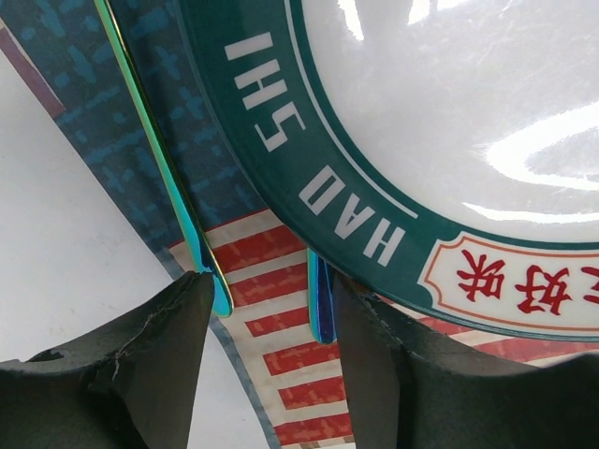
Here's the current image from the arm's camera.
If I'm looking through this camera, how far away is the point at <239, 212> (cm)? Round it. 14 cm
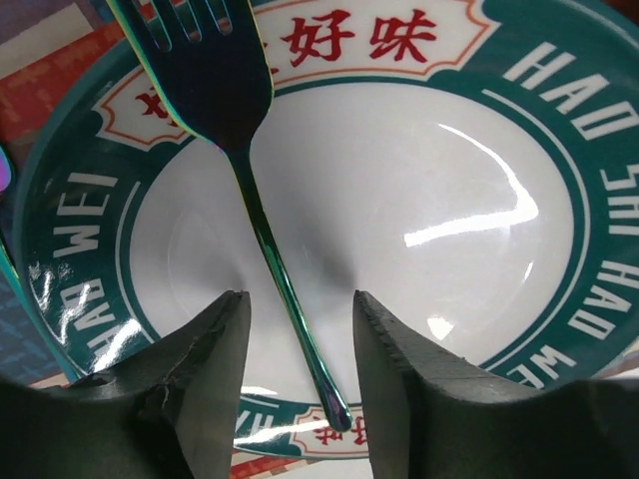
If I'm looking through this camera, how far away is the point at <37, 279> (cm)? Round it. 12 cm
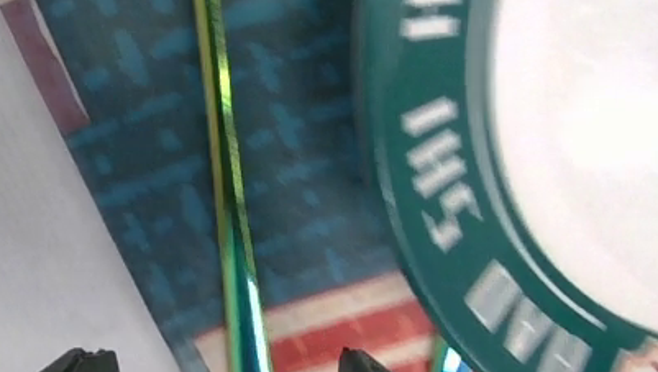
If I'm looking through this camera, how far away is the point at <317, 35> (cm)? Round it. 15 cm
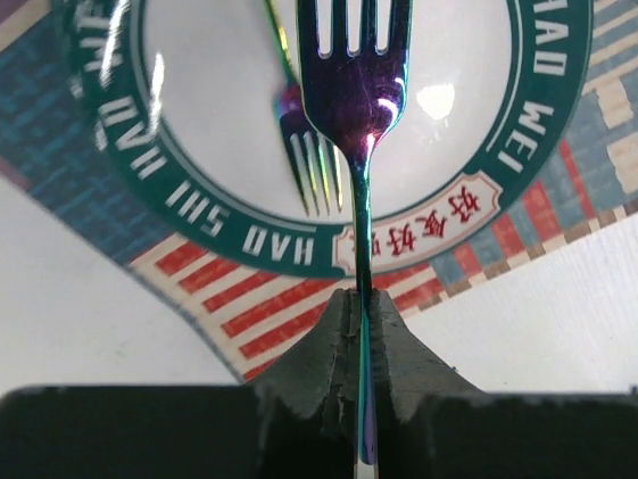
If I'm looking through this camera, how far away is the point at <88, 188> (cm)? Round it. 25 cm
